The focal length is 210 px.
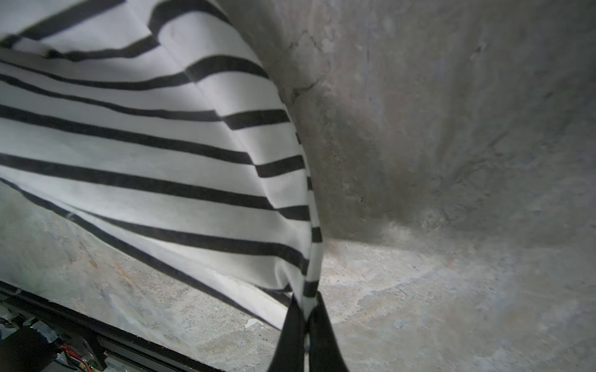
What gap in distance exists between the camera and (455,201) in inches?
3.66

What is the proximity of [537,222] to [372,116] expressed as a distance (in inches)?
3.13

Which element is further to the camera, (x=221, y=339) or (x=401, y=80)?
(x=221, y=339)

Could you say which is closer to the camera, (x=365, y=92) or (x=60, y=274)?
(x=365, y=92)

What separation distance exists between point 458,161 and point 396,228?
1.54 inches

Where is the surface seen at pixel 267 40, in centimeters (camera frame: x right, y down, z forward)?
(-1.7, -5.9, 9.3)

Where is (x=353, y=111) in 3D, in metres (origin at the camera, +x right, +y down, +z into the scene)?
(0.021, -0.030, 0.093)

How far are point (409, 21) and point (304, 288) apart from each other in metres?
0.10

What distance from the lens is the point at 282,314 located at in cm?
11.3

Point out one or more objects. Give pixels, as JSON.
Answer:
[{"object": "cloth", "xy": [145, 145]}]

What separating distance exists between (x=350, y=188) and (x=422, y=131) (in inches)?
1.54

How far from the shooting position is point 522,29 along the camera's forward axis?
69 mm

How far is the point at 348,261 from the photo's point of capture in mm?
121

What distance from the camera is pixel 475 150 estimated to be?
8.4 centimetres

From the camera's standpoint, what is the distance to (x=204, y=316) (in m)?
0.19

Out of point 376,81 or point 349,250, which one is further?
point 349,250

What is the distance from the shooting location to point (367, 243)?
0.11m

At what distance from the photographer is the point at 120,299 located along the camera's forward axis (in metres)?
0.23
